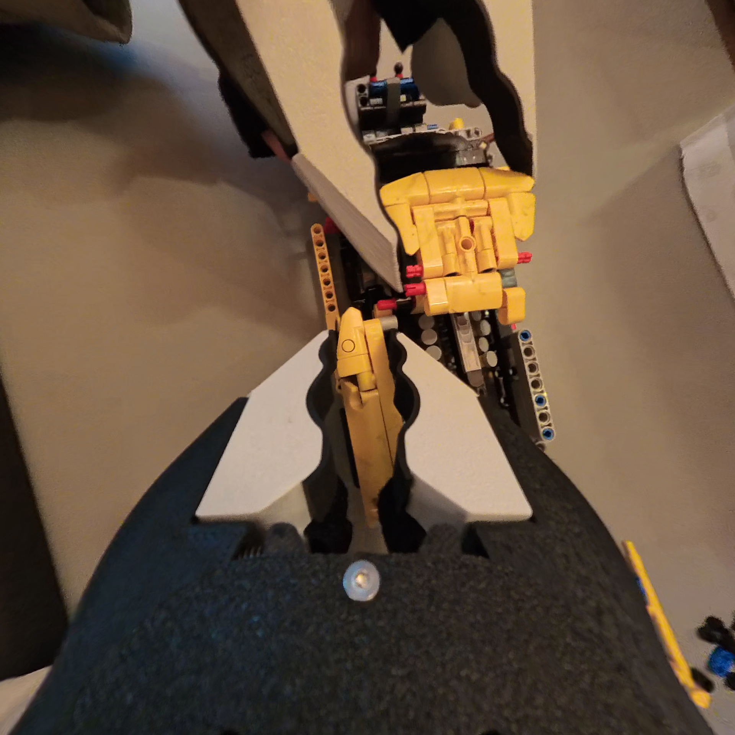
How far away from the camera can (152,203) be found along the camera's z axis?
0.634 ft

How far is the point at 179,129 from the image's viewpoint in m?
0.197

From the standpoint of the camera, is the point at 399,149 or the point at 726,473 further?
the point at 726,473

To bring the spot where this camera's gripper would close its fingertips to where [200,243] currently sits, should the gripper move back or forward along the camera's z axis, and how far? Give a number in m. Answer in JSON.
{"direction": "forward", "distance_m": 0.041}

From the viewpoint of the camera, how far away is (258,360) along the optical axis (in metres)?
0.189

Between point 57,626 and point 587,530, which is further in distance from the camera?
point 57,626

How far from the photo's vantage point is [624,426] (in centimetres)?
19.4

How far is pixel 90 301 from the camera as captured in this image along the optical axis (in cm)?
18.7

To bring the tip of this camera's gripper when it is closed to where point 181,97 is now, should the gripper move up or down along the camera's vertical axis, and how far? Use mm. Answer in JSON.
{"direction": "up", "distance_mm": 159}

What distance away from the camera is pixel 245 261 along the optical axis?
0.634ft

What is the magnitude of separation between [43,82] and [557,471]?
346 millimetres

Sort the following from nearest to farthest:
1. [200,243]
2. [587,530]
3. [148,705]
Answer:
[148,705] < [587,530] < [200,243]

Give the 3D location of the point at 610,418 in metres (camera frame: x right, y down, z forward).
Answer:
(0.153, 0.032, 0.194)

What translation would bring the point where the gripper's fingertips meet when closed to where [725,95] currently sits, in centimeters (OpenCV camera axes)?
(24.9, -17.3, 6.1)

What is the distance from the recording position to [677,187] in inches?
8.17

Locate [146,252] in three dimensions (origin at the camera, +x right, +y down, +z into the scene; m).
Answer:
(-0.137, -0.071, 0.191)

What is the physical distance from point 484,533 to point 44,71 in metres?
0.345

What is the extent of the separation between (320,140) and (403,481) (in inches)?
4.16

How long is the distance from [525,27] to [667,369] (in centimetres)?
20.3

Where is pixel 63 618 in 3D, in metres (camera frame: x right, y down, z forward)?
(-0.164, 0.135, 0.166)

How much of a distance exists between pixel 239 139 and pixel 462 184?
0.513 ft

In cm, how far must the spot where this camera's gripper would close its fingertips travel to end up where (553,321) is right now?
12.9

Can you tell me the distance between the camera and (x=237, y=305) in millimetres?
191

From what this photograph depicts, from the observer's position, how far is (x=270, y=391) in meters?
0.097

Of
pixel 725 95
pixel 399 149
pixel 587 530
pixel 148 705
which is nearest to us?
pixel 148 705

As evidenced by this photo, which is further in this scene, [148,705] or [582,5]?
[582,5]

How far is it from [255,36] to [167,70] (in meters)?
0.181
